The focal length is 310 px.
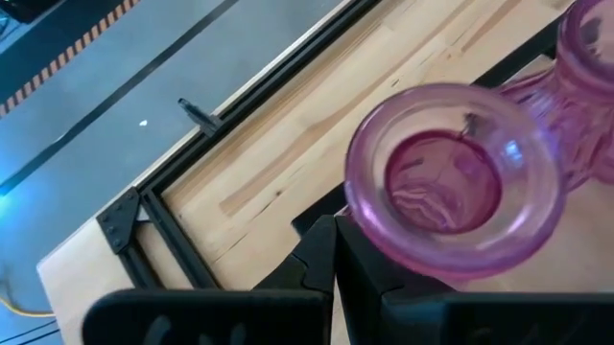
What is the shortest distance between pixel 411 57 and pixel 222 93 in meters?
1.301

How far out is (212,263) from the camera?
35.6 cm

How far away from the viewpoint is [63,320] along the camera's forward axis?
36.8cm

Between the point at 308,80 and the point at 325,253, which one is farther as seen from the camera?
the point at 308,80

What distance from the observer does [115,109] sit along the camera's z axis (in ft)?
5.429

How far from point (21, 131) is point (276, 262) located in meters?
2.155

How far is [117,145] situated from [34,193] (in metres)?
0.507

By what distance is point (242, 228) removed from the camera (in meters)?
0.362

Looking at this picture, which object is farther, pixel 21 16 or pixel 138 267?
pixel 21 16

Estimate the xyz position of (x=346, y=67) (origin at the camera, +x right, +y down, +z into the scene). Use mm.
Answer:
(50, -141, 408)

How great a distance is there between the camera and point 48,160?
1.637 metres

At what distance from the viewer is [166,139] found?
1.517 meters

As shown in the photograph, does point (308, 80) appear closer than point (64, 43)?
Yes

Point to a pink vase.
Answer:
[451,182]

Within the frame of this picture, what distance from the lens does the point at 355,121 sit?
380 mm

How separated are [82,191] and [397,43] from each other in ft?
5.520

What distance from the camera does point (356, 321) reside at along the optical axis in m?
0.077

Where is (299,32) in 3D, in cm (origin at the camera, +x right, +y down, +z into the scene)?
(-4.6, -72.6, 157.1)
